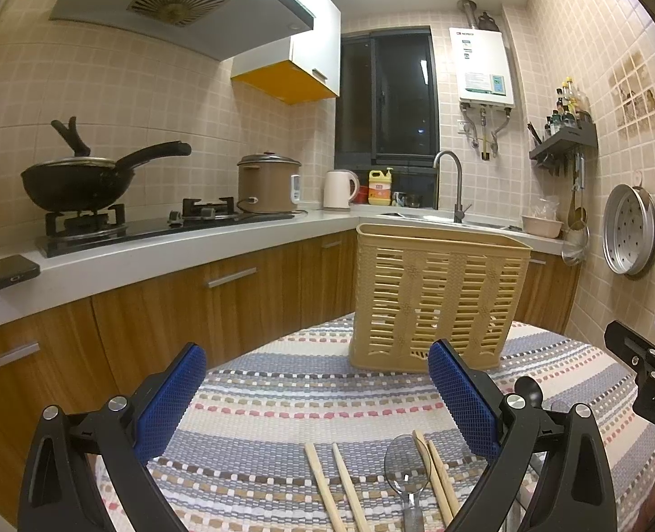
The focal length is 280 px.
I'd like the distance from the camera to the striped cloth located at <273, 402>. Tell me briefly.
Somewhere near 23.4 cm.

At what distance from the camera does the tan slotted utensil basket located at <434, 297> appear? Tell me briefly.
25.5 cm, roughly.

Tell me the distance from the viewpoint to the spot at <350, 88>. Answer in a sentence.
It's 168.2 cm away.

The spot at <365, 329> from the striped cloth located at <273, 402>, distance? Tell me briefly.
Straight line: 11.8 cm.

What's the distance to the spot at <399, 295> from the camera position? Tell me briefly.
26.0 cm, roughly.

